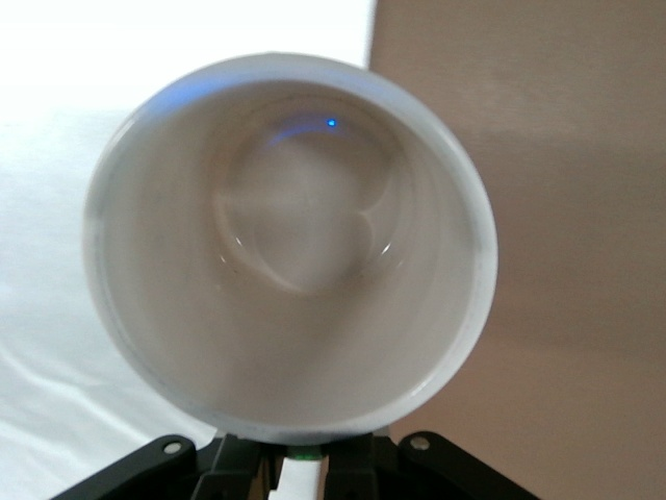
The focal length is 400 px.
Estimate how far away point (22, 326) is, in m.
0.304
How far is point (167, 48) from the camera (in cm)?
23.6
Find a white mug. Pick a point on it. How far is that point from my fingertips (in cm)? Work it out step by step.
Where the fingertips would meet: pixel (309, 398), depth ≈ 16.4 cm
White mug: pixel (292, 242), depth ≈ 18.4 cm
Ahead = object depth - fingertip depth = 18.4 - 16.4 = 2.0 cm
Right of the fingertips ≈ -0.9 cm
Down from the fingertips ≈ -6.4 cm
Distance = √(ahead² + right² + down²) = √(2.0² + (-0.9)² + (-6.4)²) = 6.8 cm
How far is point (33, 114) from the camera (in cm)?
25.6
